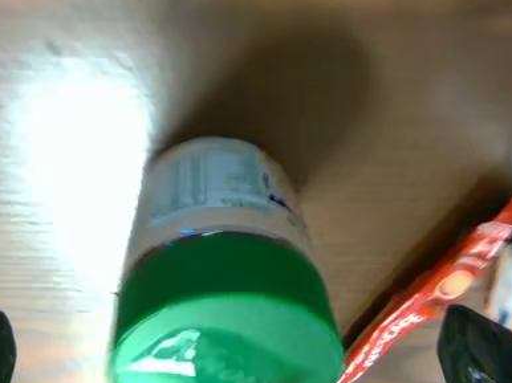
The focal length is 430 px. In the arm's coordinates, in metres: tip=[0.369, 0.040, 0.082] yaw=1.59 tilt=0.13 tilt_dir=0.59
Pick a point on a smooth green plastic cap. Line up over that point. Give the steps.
Smooth green plastic cap: at (223, 337)
Where the gripper would land: (216, 325)
Error right in the picture ~ 0.002 m
Error up in the picture ~ -0.004 m
Picture right, in the arm's axes = (cos(yaw), sin(yaw)) = (cos(1.59), sin(1.59)) = (-0.019, 1.000)
Picture up, in the arm's axes = (-sin(yaw), cos(yaw)) = (-1.000, -0.019)
Move = error right * picture right + error up * picture up = 0.002 * (-0.019, 1.000) + (-0.004) * (-1.000, -0.019) = (0.004, 0.002) m
Target = tip + move = (0.369, 0.040) + (0.004, 0.002) = (0.373, 0.042) m
Length of the move = sqrt(0.004**2 + 0.002**2) = 0.004 m
Lined up before the move (within 0.02 m)? 0.004 < 0.02, so yes
